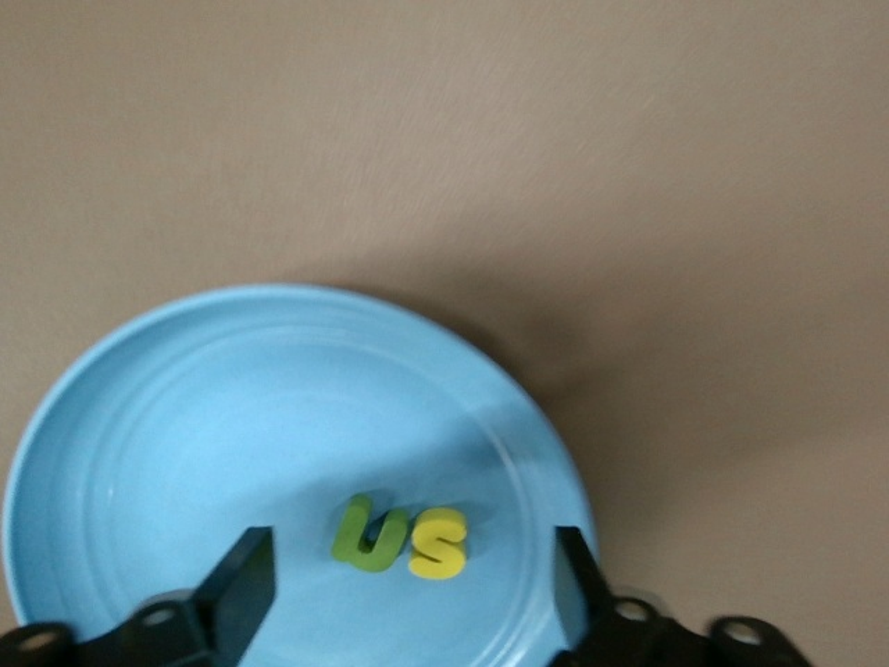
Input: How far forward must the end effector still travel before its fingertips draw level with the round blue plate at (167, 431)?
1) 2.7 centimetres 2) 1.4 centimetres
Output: 1)
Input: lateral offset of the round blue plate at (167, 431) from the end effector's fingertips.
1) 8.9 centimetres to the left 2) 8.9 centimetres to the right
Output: 1)
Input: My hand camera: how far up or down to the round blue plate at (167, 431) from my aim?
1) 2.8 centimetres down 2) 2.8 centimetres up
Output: 2)
